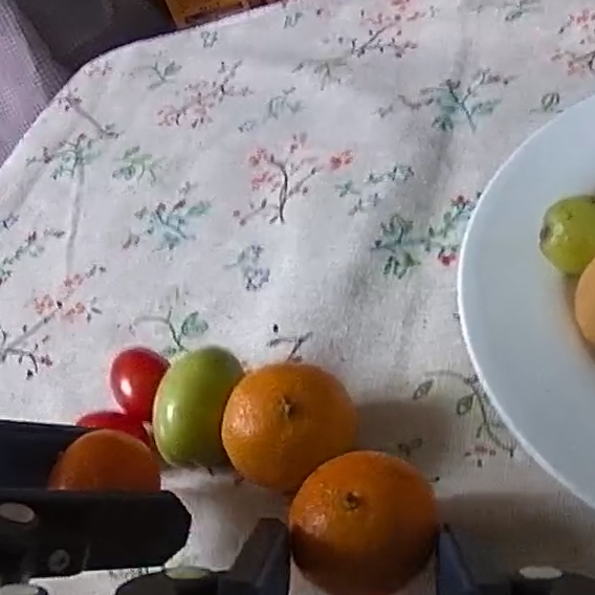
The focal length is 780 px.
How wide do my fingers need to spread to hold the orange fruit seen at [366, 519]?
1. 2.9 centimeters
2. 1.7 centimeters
1
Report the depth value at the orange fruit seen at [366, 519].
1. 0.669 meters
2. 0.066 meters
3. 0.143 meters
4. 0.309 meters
3
